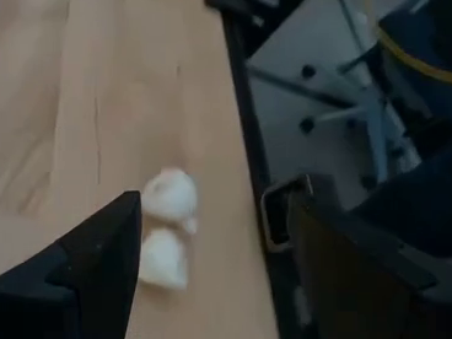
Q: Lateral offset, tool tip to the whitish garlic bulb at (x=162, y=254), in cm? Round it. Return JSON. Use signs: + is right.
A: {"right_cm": -2}
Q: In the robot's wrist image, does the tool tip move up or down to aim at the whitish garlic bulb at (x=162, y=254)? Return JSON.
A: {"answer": "down"}
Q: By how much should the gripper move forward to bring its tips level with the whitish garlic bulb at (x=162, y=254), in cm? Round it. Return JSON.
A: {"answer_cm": 9}
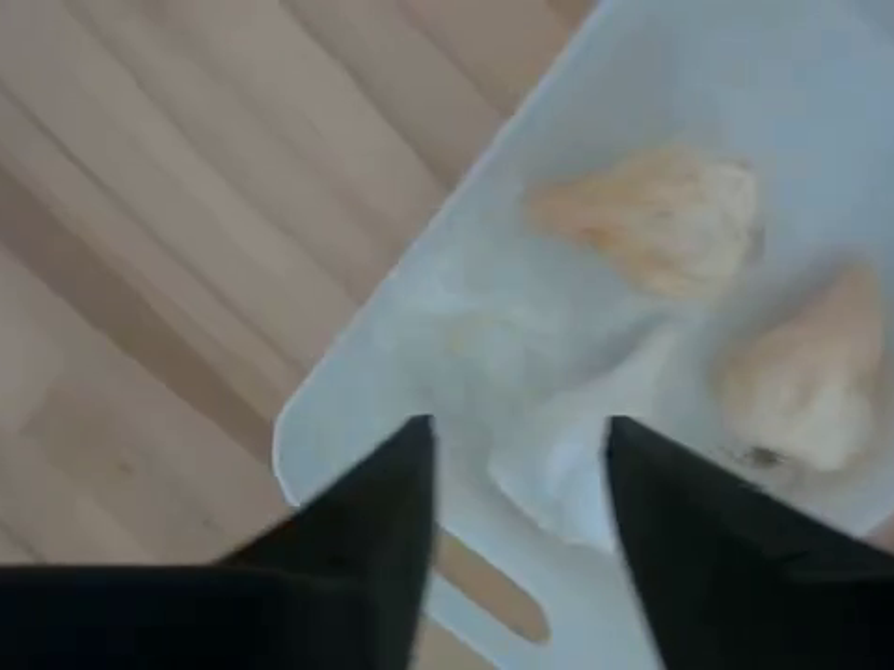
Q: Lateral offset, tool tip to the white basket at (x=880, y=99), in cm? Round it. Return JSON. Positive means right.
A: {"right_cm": 11}
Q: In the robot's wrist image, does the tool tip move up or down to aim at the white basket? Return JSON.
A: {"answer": "up"}
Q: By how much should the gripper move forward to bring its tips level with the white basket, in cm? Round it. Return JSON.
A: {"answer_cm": 9}
